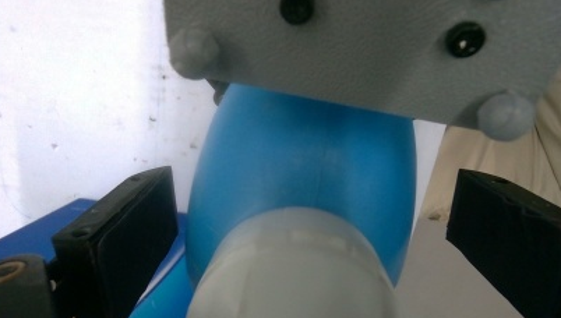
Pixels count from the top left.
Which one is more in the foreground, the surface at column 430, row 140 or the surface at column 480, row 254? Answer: surface at column 480, row 254
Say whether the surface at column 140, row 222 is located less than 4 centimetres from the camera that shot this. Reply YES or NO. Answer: NO
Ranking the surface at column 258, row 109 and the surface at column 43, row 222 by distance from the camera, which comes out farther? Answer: surface at column 43, row 222
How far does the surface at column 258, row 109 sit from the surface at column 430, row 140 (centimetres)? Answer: 27.7
